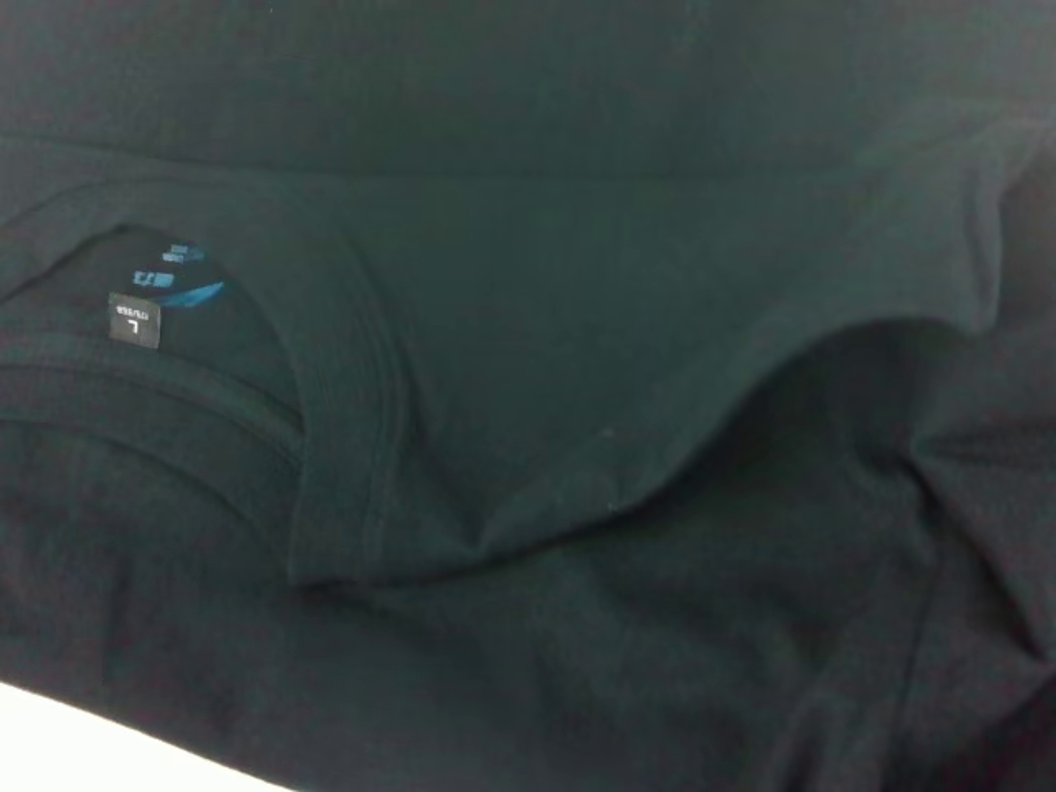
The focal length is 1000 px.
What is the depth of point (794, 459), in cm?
23.2
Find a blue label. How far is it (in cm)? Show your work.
Location: (197, 297)
Edge pixels: (151, 301), (207, 262)
Size in pixels = sqrt((207 - 151)^2 + (301 - 262)^2) = 68 px
Actual size ≈ 2.1 cm
Distance = focal length * actual size / size in pixels = 1000 * 2.1 / 68 = 30.9 cm
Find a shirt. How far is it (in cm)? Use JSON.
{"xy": [695, 297], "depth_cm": 25.2}
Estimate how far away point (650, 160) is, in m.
0.273
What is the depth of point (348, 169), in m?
0.305
